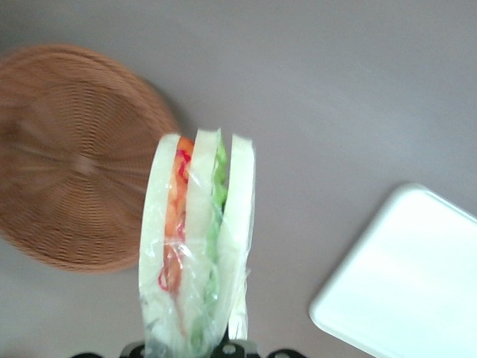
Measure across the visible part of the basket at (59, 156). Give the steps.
Physical size ≈ 28.1 cm
Edge pixels: (27, 253), (92, 51)
Size in pixels = √((92 − 27)² + (253 − 51)²) = 212 px
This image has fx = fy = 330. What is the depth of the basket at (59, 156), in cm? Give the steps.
Depth = focal length × physical size ÷ size in pixels = 330 × 28.1 ÷ 212 = 43.7 cm
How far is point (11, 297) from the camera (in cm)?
54.1
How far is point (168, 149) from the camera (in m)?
0.14
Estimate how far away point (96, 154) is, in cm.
46.0
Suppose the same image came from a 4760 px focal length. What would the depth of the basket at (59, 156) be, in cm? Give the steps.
Depth = focal length × physical size ÷ size in pixels = 4760 × 28.1 ÷ 212 = 630.9 cm
